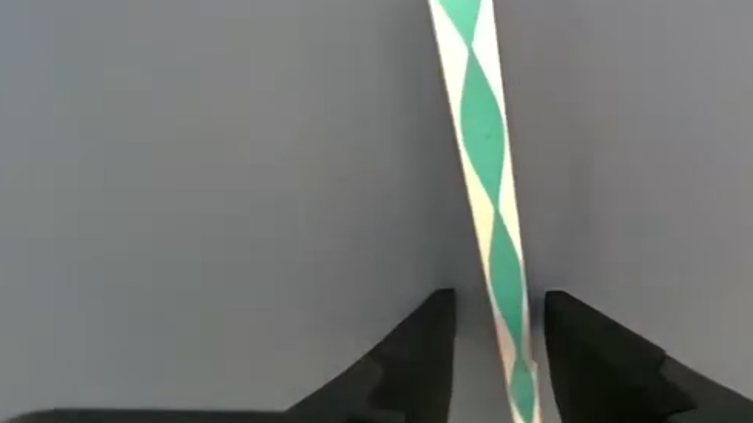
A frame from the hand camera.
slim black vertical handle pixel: slim black vertical handle not visible
